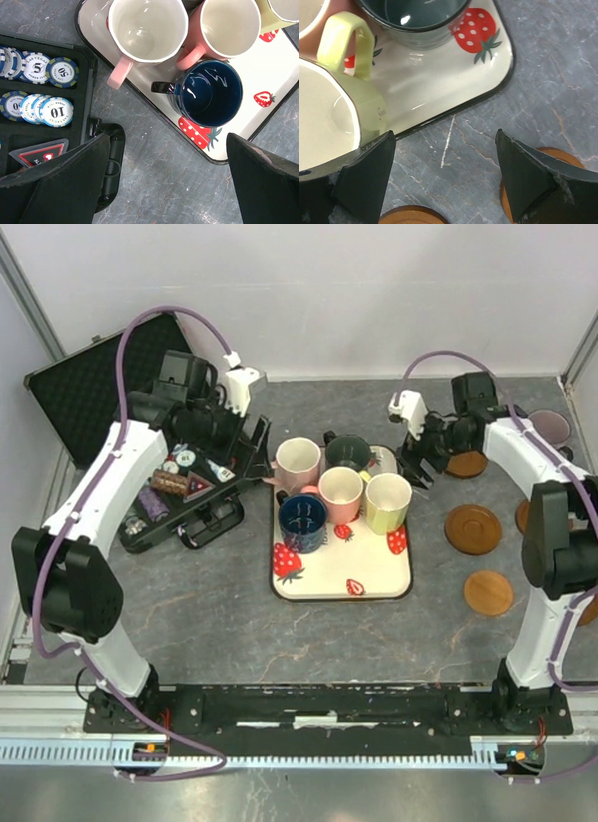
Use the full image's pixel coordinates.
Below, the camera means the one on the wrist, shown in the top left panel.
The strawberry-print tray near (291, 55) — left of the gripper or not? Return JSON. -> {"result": false}
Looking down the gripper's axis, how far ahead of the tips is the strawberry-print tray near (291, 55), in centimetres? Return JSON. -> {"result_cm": 24.6}
